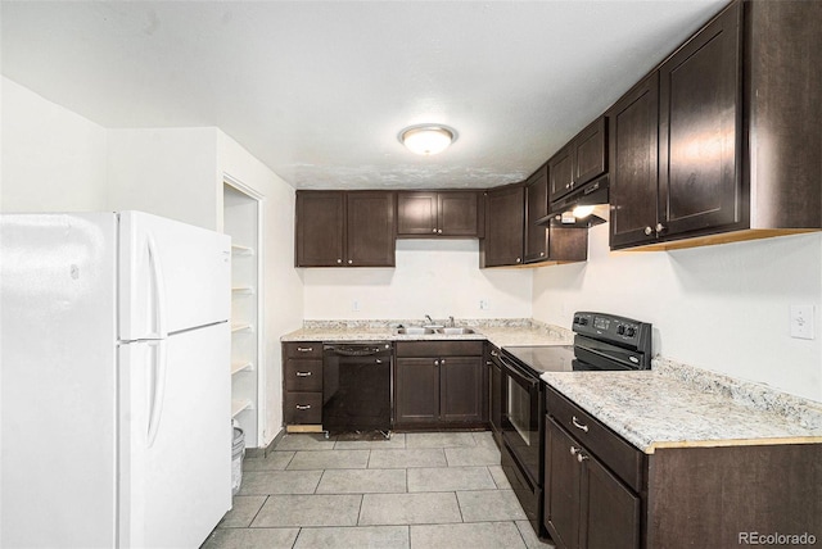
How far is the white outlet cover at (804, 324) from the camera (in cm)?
138.4
